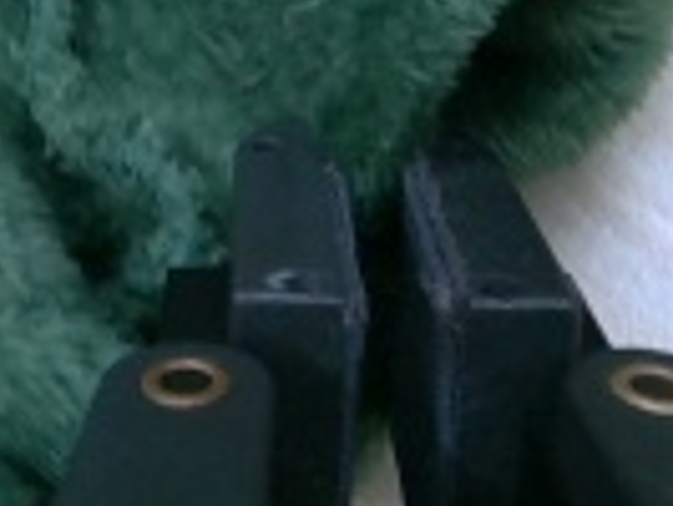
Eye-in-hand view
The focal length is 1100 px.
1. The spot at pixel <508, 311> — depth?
The spot at pixel <508, 311> sits about 2.8 inches away.
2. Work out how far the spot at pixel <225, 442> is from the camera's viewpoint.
2.5 inches.
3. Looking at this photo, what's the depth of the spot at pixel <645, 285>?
Maybe 5.3 inches.
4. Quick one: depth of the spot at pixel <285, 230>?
Somewhere near 3.1 inches.
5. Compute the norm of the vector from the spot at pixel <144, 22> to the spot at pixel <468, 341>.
Somewhere around 1.8 inches.
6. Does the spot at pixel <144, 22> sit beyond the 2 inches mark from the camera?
yep
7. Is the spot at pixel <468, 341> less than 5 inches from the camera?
yep
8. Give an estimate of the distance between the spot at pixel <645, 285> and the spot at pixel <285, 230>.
It's about 2.6 inches.
